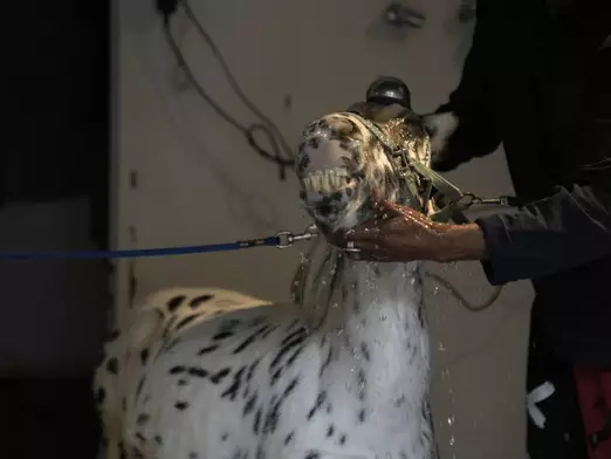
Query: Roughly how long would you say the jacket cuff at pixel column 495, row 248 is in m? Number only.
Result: 0.10
